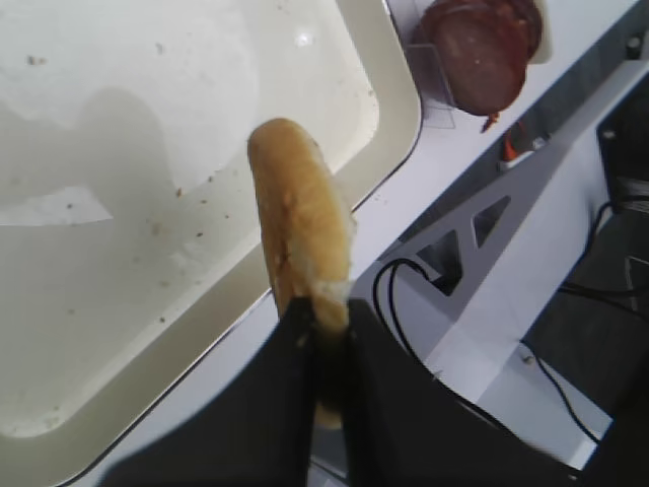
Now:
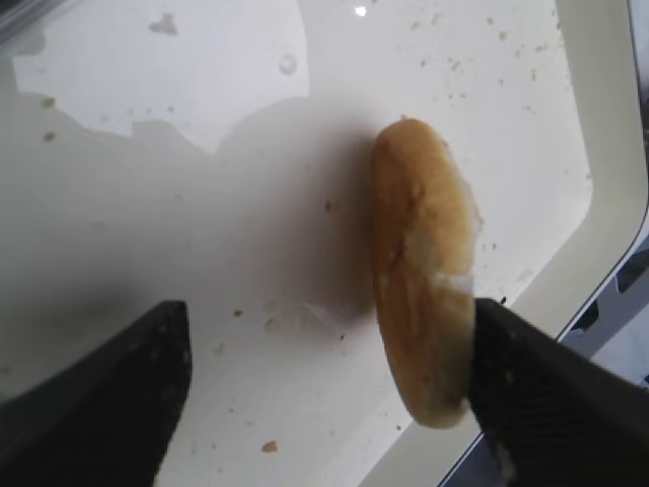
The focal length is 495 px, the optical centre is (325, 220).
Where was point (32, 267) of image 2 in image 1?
out of view
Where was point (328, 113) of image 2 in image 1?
out of view
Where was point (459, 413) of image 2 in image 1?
moved
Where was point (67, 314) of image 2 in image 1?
out of view
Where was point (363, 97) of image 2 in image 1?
out of view
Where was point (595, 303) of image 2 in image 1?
[461, 262]
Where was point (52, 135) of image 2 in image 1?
out of view
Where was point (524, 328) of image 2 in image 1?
on the gripper
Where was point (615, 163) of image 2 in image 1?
[383, 74]
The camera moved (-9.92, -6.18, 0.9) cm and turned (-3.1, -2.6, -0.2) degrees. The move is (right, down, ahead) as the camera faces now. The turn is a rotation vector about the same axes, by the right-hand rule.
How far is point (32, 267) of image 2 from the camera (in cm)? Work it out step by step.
Same point in image 1: out of view, so can't triangulate
Estimated depth ≈ 12.5 cm
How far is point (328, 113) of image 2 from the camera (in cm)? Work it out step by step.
Same point in image 1: out of view, so can't triangulate
Estimated depth ≈ 15.8 cm
